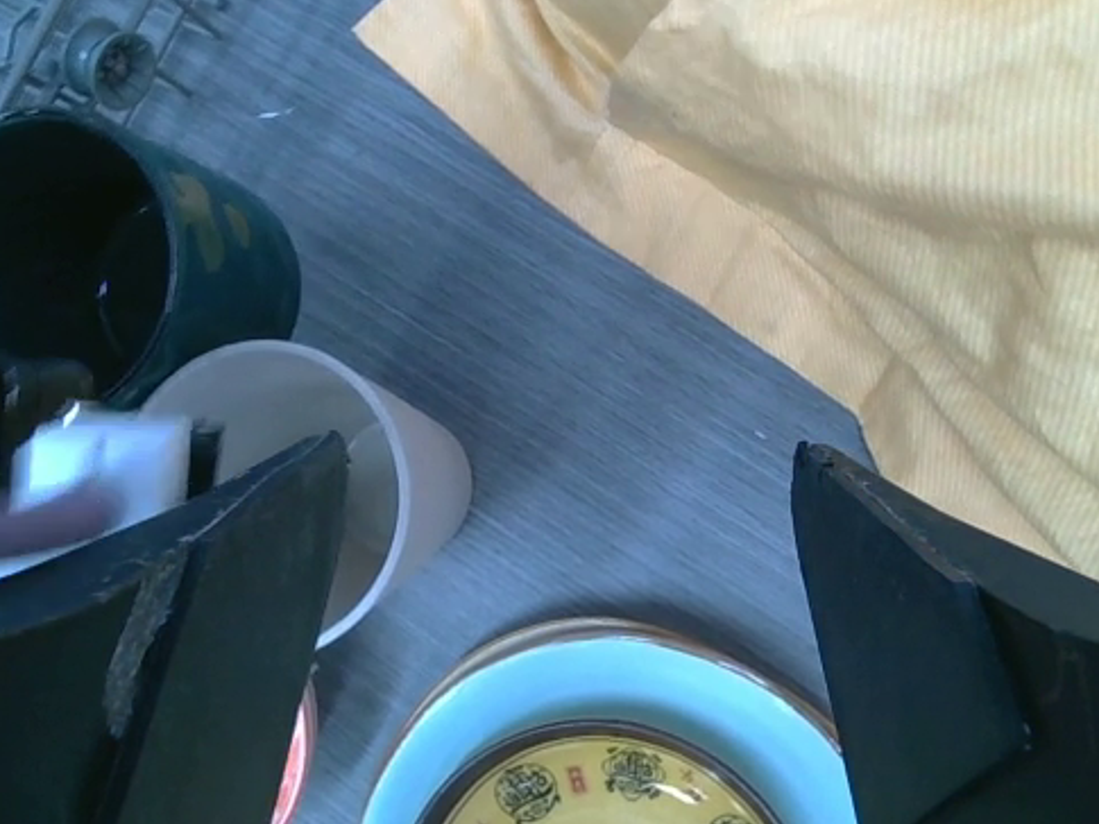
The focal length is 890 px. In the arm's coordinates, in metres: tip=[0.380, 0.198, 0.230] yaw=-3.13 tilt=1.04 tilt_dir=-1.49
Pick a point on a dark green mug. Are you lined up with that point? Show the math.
Dark green mug: pixel (75, 245)
Going straight down, the gripper lands at: (631, 488)
Gap right in the image ≈ -0.181 m
Gap up in the image ≈ 0.078 m
Image right, in the arm's axes = (cos(yaw), sin(yaw)) = (cos(-3.13), sin(-3.13)) = (-1.000, -0.012)
Image up, in the arm's axes = (-sin(yaw), cos(yaw)) = (0.012, -1.000)
Move = gap right × image right + gap up × image up = -0.181 × (-1.000, -0.012) + 0.078 × (0.012, -1.000) = (0.182, -0.076) m
Goal = tip + move = (0.380, 0.198) + (0.182, -0.076) = (0.562, 0.122) m
Distance to move = √(0.182² + (-0.076)²) = 0.197 m
Lined up (within 0.02 m)? 0.197 ≥ 0.02, so no
